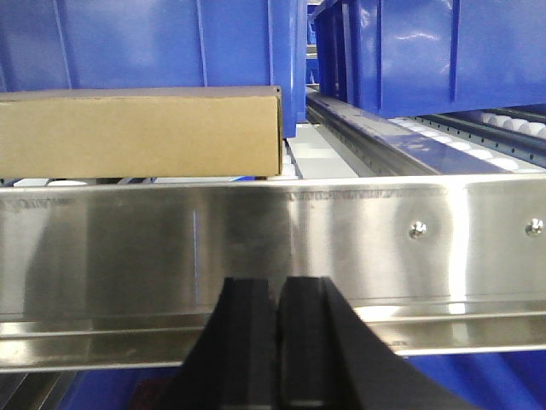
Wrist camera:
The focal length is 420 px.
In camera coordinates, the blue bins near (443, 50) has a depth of 554 millimetres.
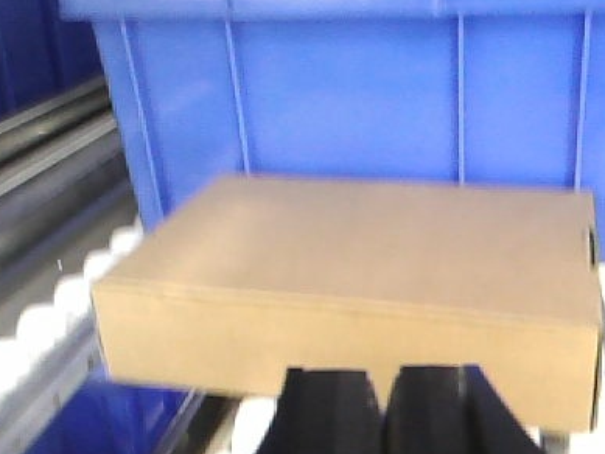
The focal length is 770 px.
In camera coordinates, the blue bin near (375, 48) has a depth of 441 millimetres.
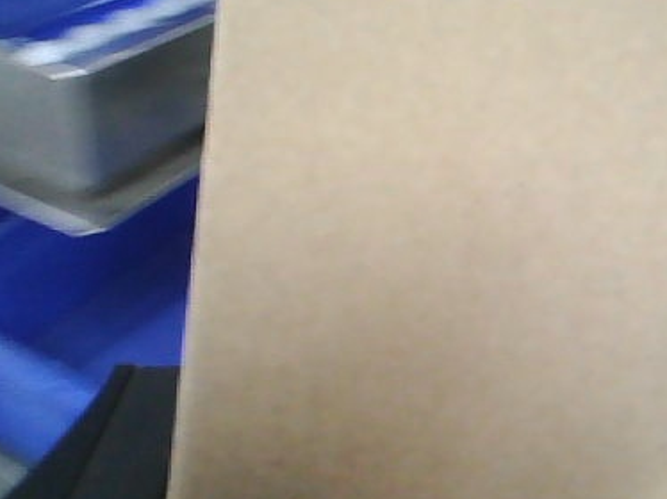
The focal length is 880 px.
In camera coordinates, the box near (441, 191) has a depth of 82 millimetres.
